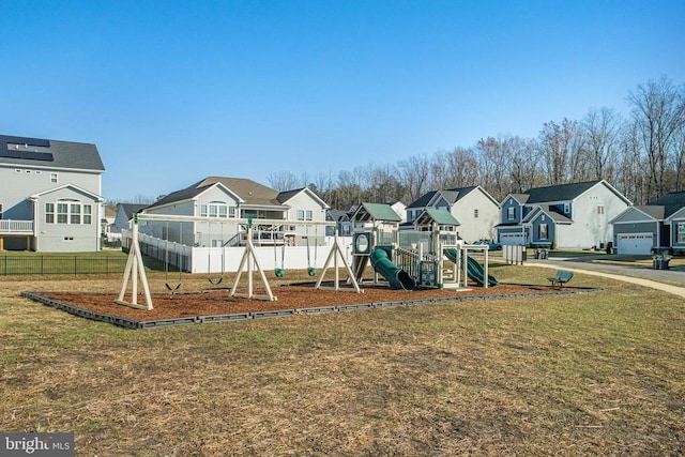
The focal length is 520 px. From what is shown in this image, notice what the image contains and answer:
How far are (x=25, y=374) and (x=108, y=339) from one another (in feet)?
8.26

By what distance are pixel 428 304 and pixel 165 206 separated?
31767 millimetres

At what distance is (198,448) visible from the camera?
4.64 meters

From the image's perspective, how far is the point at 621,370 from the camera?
762cm

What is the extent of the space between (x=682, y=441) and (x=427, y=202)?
213ft

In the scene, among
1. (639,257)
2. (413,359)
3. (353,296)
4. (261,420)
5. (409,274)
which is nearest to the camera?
(261,420)

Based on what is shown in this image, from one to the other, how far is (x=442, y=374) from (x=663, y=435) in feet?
9.20

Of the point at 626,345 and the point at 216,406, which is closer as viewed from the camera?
the point at 216,406

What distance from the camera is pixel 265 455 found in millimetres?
4531

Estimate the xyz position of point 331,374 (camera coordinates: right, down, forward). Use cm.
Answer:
(-16, 202, 725)

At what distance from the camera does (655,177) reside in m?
69.0

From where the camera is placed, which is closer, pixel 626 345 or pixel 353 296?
pixel 626 345

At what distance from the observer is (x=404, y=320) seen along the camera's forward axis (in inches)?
485

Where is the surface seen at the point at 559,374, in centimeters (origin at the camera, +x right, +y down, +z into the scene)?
(307, 206, 740)

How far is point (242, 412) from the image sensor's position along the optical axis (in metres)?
5.59

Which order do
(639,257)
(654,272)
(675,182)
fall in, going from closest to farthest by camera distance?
(654,272), (639,257), (675,182)

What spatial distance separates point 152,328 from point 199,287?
436 inches

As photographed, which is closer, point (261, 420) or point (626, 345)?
point (261, 420)

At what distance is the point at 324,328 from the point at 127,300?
7380mm

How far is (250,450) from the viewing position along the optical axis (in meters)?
4.64

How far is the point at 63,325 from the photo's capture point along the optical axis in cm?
1111

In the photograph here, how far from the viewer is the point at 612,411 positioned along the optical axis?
19.1 feet

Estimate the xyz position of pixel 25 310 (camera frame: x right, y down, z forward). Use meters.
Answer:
(-8.20, 2.13, 13.49)
